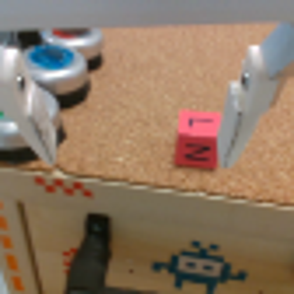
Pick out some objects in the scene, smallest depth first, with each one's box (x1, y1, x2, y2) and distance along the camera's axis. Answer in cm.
- red letter cube: [175, 108, 220, 168], 28.9 cm
- black drawer handle: [66, 214, 112, 294], 30.7 cm
- silver button with blue top: [24, 46, 88, 94], 36.6 cm
- silver button with red top: [42, 28, 102, 60], 42.0 cm

